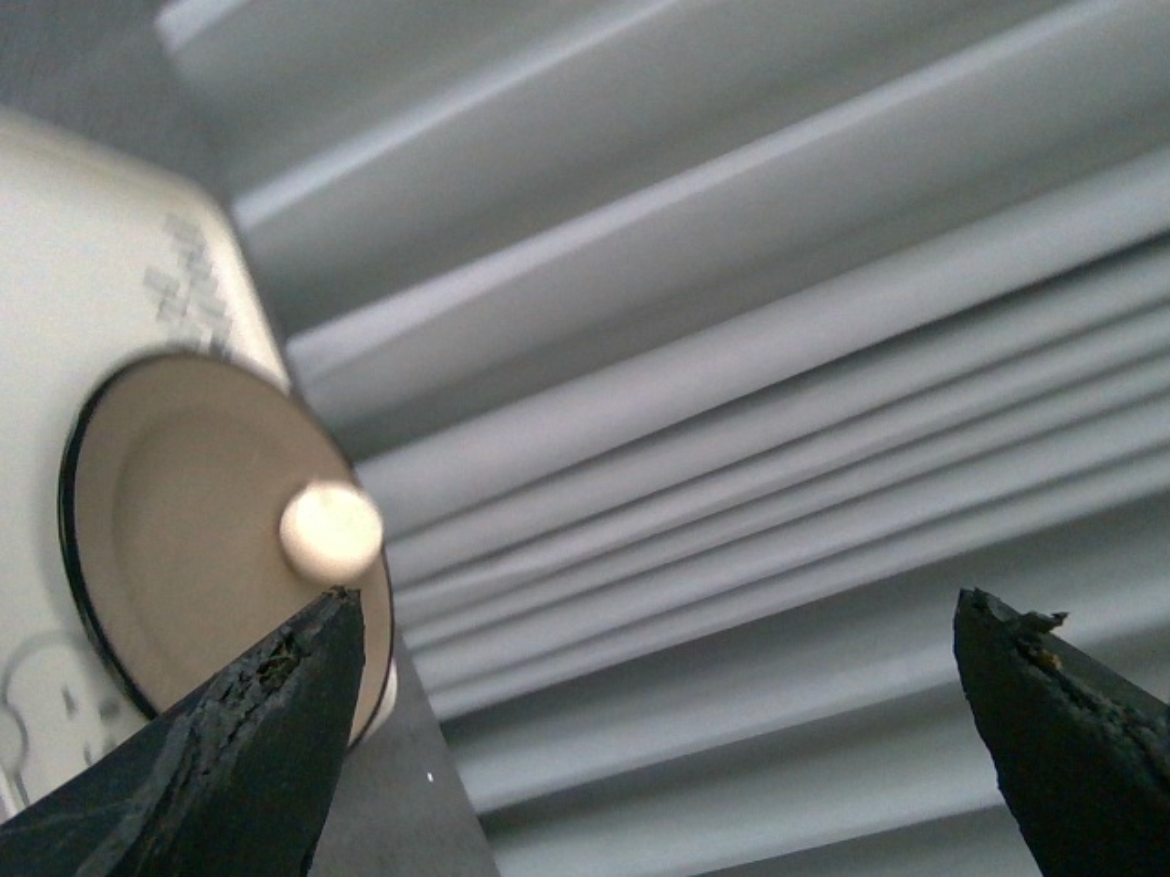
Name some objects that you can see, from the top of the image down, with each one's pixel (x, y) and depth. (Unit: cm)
1. gray curtain: [688, 366]; 47.6 cm
2. brown plate: [180, 472]; 34.0 cm

